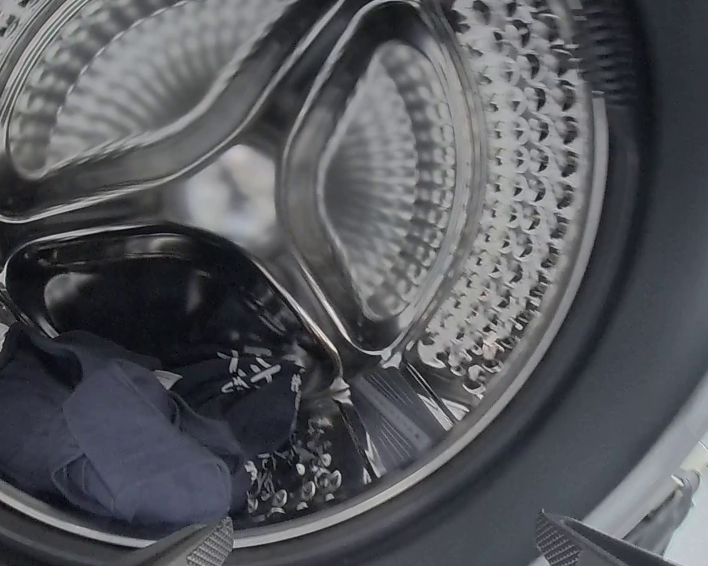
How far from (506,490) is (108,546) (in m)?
0.19

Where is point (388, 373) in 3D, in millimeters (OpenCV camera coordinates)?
(40, 104, 365)

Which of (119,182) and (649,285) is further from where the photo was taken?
(119,182)

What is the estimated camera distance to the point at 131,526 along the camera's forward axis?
0.11 meters

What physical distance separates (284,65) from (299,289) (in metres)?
0.20

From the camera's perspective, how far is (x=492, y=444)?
0.14m

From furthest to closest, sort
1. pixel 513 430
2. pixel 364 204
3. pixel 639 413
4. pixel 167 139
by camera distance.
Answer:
1. pixel 364 204
2. pixel 167 139
3. pixel 513 430
4. pixel 639 413

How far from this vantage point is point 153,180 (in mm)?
251

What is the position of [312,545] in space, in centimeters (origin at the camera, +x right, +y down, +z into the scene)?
(-2.4, 13.0, 13.0)

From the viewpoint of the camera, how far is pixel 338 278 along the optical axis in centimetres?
33.7

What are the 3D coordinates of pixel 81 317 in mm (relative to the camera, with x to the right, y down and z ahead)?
(-266, 21, 268)

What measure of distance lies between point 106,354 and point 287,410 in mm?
183

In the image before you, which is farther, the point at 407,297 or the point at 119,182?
the point at 407,297

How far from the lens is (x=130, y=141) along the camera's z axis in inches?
9.33

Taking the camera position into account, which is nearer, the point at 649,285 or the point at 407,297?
the point at 649,285

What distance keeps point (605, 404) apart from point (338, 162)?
0.894 feet

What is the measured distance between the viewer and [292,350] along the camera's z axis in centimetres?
35.9

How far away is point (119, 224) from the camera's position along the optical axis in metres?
0.26

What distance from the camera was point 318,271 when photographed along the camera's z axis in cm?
32.3

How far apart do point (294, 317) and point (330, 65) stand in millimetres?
239

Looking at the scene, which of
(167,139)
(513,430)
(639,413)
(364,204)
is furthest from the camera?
(364,204)

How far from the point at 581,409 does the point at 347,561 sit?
13.2 cm

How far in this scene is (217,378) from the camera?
0.31 meters
